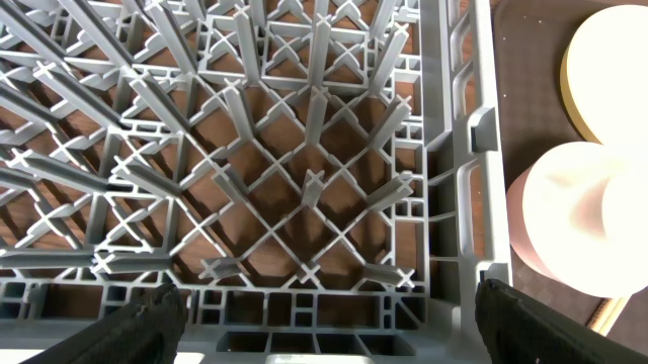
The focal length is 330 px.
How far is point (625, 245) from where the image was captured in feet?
0.67

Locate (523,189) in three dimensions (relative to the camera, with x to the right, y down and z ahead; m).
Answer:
(0.148, 0.005, 0.245)

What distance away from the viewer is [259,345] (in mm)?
231

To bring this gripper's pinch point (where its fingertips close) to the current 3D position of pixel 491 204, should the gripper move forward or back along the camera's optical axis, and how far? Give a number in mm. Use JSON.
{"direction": "forward", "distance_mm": 94}

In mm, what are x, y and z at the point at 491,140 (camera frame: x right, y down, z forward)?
(103, -27, 205)

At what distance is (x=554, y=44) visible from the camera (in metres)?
0.34

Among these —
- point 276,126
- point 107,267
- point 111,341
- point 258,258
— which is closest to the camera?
point 111,341

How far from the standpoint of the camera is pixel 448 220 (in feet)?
0.82

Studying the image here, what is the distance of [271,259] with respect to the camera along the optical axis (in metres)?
0.26

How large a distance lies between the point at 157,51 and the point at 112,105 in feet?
0.20

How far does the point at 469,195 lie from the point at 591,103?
0.21 m

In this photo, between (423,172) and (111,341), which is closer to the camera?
(111,341)

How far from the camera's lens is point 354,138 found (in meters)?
0.29

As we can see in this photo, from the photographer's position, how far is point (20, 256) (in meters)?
0.18

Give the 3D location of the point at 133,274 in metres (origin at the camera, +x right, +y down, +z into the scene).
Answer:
(-0.145, 0.069, 0.244)

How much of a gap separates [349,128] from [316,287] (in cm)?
13.8

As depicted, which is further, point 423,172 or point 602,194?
point 423,172

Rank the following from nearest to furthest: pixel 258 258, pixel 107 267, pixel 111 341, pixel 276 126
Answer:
pixel 111 341
pixel 107 267
pixel 258 258
pixel 276 126

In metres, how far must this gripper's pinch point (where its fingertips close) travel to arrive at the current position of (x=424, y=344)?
0.16

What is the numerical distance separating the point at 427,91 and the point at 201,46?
0.20 meters

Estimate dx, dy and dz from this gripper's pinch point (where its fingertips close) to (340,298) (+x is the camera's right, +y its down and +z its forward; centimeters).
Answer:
(1.2, 5.8, 16.4)

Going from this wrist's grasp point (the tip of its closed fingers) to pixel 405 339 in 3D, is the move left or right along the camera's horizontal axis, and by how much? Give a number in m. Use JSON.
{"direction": "right", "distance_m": 0.056}

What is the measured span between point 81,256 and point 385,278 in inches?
8.29

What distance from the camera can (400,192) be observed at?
203 mm

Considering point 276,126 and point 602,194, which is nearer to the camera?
point 602,194

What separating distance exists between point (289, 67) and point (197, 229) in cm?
16.3

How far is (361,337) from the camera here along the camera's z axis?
24.9 cm
